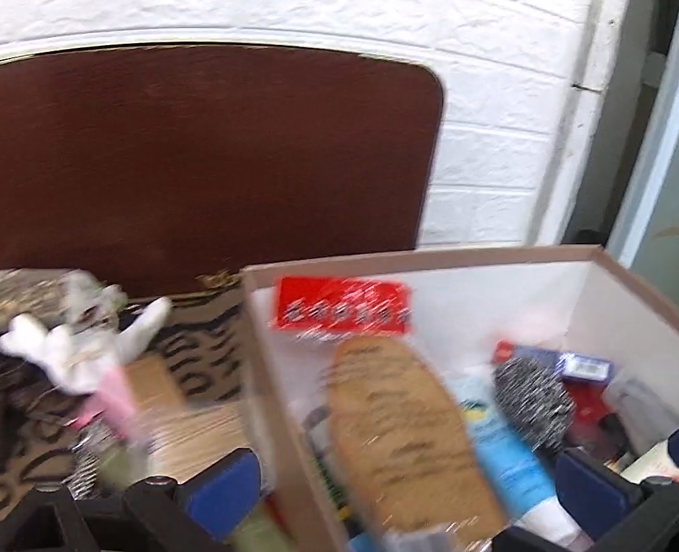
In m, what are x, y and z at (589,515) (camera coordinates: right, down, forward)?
(0.057, 0.055, 0.095)

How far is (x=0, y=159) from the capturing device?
33.4 centimetres

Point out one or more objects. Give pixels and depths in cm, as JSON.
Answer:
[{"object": "cardboard box", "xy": [415, 265], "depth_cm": 33.4}, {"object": "white plush toy", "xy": [71, 348], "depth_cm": 32.7}]

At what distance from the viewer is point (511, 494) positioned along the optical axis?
239mm

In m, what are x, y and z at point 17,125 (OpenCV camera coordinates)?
(-0.260, -0.126, 0.328)

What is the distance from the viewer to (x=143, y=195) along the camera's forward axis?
0.397m

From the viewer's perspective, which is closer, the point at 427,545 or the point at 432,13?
the point at 427,545

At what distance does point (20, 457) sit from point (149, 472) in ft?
0.405

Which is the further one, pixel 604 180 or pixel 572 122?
pixel 604 180

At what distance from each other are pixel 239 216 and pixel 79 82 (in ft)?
0.608

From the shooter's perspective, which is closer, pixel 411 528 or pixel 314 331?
pixel 411 528

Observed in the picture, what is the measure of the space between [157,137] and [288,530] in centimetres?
30.6

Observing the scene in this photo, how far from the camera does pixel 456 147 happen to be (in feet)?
1.741

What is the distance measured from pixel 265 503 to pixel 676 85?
0.703m

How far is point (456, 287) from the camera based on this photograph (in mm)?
358

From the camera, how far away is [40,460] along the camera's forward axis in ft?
0.940

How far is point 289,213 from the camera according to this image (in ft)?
1.482

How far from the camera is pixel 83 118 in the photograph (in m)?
0.348
